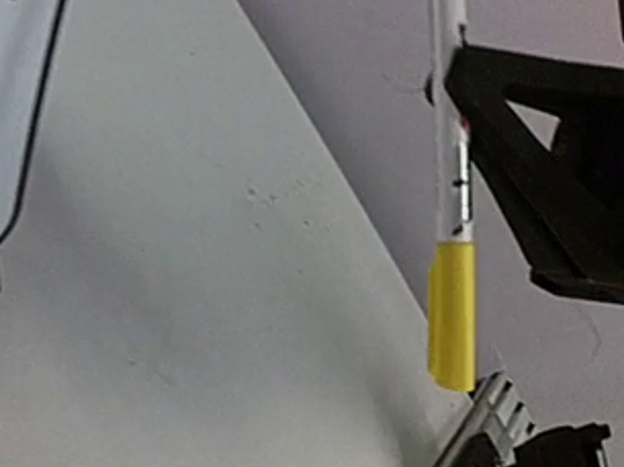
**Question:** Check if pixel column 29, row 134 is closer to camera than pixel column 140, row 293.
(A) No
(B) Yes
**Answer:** B

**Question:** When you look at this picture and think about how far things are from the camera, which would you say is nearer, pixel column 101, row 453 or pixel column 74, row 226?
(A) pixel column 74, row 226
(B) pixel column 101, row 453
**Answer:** B

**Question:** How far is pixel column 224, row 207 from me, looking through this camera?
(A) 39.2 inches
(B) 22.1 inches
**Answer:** B

